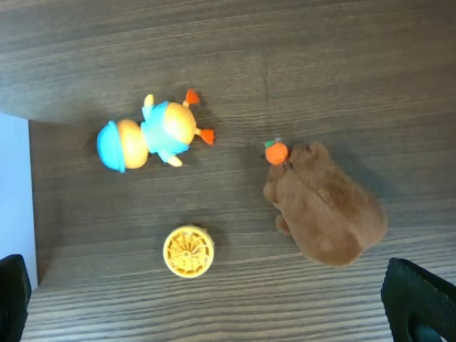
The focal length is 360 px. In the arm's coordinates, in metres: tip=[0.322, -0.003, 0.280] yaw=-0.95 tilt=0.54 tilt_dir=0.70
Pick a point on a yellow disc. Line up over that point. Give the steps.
Yellow disc: at (188, 247)
Spot straight below the gripper: (223, 204)
Gap right in the image ≈ -0.035 m
Gap up in the image ≈ -0.042 m
Image right, in the arm's axes = (cos(yaw), sin(yaw)) = (cos(-0.95), sin(-0.95)) = (0.582, -0.813)
Image up, in the arm's axes = (-sin(yaw), cos(yaw)) = (0.813, 0.582)
Move = gap right × image right + gap up × image up = -0.035 × (0.582, -0.813) + (-0.042) × (0.813, 0.582) = (-0.055, 0.004) m
New position = tip + move = (0.322, -0.003) + (-0.055, 0.004) = (0.267, 0.001) m
Length of the move = √((-0.055)² + 0.004²) = 0.055 m
Already lined up (within 0.02 m)? 0.055 ≥ 0.02, so no
